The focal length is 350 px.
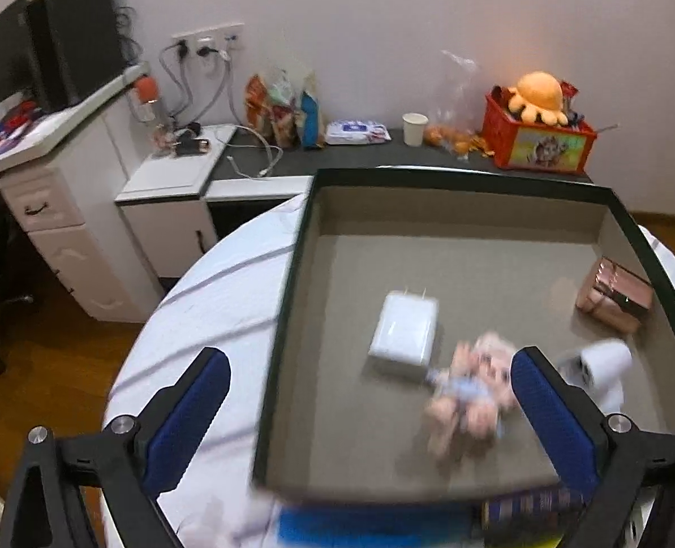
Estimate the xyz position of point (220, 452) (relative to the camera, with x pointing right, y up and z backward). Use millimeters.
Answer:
(-74, -110, -186)

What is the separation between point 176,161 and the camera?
947 mm

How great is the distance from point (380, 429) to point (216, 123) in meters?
1.176

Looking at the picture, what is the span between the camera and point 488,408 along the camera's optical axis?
0.471ft

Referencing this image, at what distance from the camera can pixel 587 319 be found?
0.225 metres

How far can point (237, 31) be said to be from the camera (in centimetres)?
84.4

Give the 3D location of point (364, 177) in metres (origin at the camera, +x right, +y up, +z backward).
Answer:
(0.021, 0.078, -0.274)

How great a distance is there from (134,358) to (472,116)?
114.5cm

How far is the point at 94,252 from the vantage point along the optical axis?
0.823 metres

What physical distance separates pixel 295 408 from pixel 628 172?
5.472 feet

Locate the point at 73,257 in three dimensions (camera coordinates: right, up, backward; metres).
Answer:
(-0.804, 0.035, -0.831)

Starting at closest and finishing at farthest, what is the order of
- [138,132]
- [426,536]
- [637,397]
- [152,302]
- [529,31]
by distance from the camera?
1. [426,536]
2. [637,397]
3. [529,31]
4. [138,132]
5. [152,302]

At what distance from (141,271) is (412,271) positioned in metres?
1.045

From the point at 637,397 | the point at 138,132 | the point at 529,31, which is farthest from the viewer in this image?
the point at 138,132

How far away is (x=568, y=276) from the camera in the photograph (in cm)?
25.5

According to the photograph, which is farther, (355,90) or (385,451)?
(355,90)

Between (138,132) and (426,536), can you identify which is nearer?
(426,536)

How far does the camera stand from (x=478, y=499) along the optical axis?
4.80 inches

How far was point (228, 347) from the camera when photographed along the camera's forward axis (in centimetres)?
23.6

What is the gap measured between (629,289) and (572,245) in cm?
9.9

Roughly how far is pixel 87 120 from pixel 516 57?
1.289 metres

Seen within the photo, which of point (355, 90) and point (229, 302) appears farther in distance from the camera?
point (355, 90)

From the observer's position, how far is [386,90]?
978mm
